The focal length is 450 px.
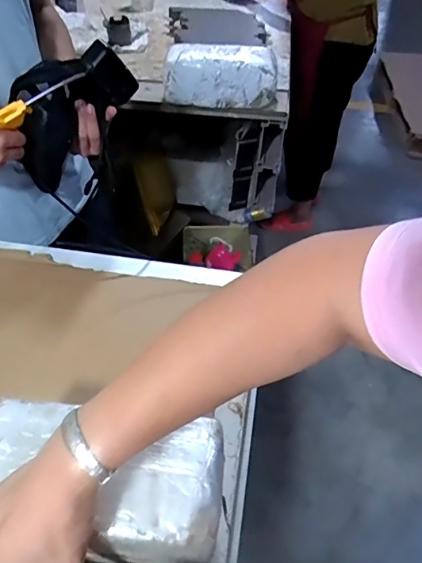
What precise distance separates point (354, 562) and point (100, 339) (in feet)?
3.73

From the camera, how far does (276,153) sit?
1217mm

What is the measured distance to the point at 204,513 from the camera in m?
0.35

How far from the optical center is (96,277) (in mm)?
676

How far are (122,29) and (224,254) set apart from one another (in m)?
0.73

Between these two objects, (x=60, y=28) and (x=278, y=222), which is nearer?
(x=60, y=28)

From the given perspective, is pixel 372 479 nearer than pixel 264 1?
Yes

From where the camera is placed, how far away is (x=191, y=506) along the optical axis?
0.35 meters

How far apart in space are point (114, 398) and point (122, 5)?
1.61 metres

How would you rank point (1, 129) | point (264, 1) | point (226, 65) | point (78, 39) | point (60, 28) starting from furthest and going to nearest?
point (264, 1) → point (78, 39) → point (226, 65) → point (60, 28) → point (1, 129)

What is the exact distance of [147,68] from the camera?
3.815 feet

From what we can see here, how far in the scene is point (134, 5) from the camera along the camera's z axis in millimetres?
1502

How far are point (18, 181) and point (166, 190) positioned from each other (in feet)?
3.14

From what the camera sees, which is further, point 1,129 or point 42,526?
point 1,129

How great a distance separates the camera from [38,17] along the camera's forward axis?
0.80 metres

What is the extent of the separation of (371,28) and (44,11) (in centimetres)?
118.8

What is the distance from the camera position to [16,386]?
54.1cm

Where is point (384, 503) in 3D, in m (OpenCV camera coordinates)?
(0.505, 0.645, 1.314)

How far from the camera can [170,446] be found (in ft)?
1.23

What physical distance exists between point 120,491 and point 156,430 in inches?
3.61

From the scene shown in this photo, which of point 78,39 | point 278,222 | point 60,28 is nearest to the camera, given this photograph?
point 60,28

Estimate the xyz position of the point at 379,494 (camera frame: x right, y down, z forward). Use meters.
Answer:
(0.493, 0.623, 1.320)

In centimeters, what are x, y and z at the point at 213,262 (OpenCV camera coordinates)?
(0.9, -6.6, 152.7)
